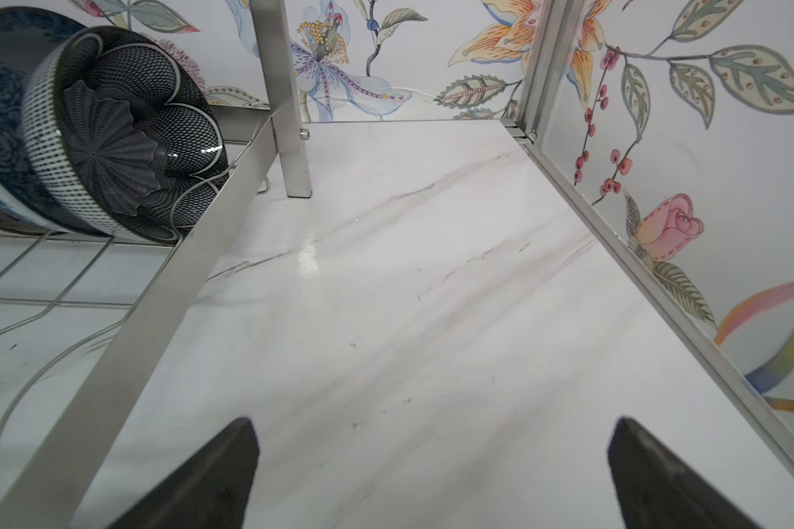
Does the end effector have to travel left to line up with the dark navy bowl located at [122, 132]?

yes

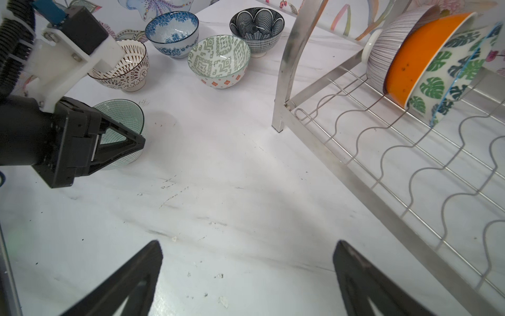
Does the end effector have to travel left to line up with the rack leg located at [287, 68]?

no

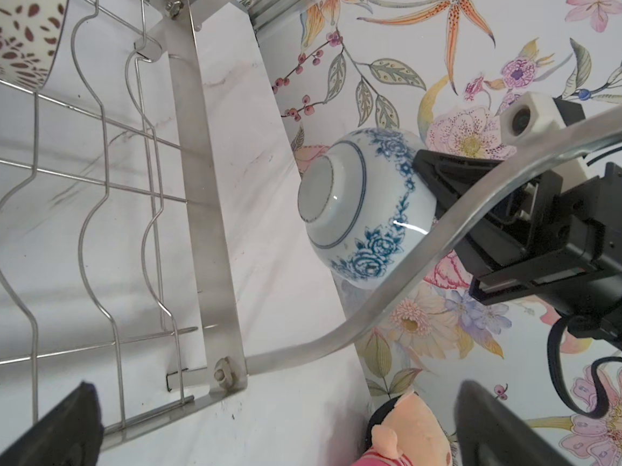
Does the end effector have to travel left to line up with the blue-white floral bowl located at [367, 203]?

no

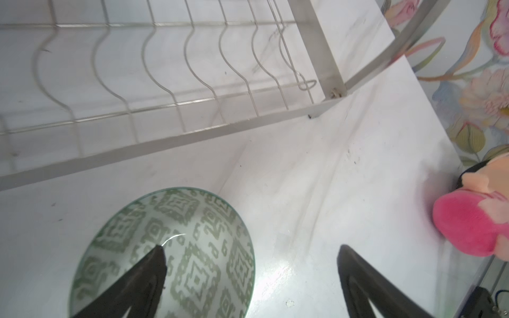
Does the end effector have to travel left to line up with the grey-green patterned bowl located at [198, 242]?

yes

